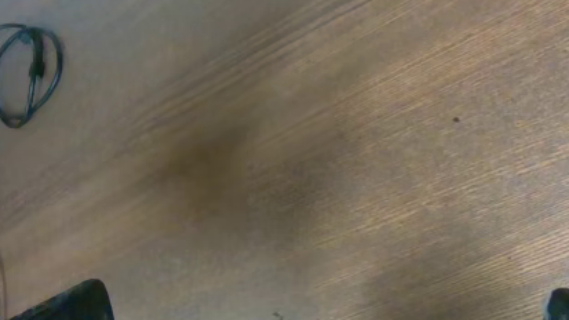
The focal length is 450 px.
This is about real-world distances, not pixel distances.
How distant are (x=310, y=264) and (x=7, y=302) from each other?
418 mm

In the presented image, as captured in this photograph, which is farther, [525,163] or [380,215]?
[380,215]

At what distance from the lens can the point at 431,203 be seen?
12.69 inches

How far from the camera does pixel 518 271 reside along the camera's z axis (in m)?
0.286

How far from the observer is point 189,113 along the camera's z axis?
46.5 centimetres

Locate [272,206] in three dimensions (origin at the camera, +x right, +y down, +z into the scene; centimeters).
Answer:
(-0.9, 4.0, 39.6)

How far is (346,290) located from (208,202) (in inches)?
6.28

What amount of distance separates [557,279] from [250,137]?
272 mm

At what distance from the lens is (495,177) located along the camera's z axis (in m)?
0.301

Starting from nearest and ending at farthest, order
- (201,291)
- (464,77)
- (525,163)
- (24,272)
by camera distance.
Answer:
(525,163), (464,77), (201,291), (24,272)

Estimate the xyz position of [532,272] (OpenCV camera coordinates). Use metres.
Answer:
(0.164, 0.074, 0.281)

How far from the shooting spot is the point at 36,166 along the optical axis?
0.589m

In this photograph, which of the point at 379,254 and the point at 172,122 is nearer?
the point at 379,254

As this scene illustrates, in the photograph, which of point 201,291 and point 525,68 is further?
point 201,291

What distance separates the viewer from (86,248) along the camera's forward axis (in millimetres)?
517

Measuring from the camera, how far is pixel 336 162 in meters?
0.369

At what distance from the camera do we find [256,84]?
16.71 inches

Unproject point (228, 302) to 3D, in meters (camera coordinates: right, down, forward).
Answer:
(-0.048, 0.126, 0.407)

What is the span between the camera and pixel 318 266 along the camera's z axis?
36.4 cm

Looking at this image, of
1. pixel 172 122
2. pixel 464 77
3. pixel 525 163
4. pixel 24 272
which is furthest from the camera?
pixel 24 272

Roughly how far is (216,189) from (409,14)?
0.234 metres

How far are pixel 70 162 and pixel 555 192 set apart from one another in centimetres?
51.1

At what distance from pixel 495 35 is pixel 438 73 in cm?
4.9
